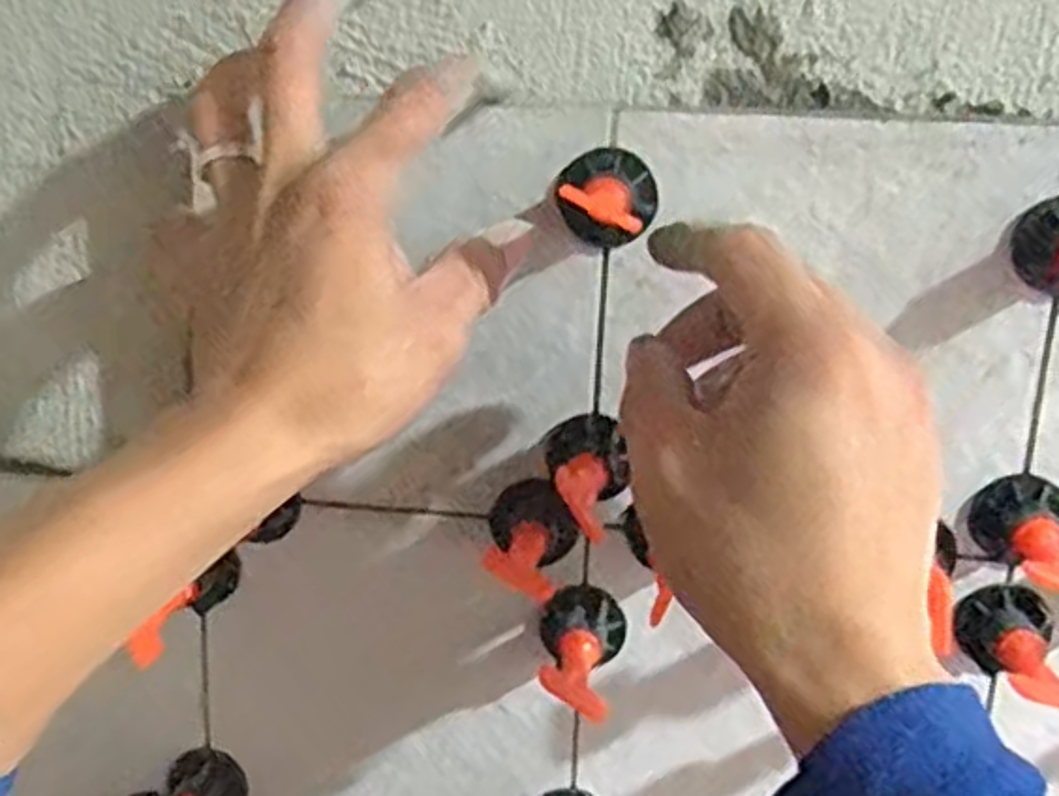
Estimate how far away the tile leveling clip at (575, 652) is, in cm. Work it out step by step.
Opposite edges: (593, 585), (564, 703)
Actual span ≈ 4.3 cm
Span in the image = √((593 − 564)² + (703 − 585)²) = 122 px
Focal length ≈ 1070 px
Distance = focal length × actual span ÷ span in the image = 1070 × 4.3 ÷ 122 = 37.7 cm
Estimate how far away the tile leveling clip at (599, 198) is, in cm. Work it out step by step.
Opposite edges: (552, 197), (658, 197)
Actual span ≈ 3.5 cm
Span in the image = 658 − 552 = 106 px
Distance = focal length × actual span ÷ span in the image = 1070 × 3.5 ÷ 106 = 35.3 cm
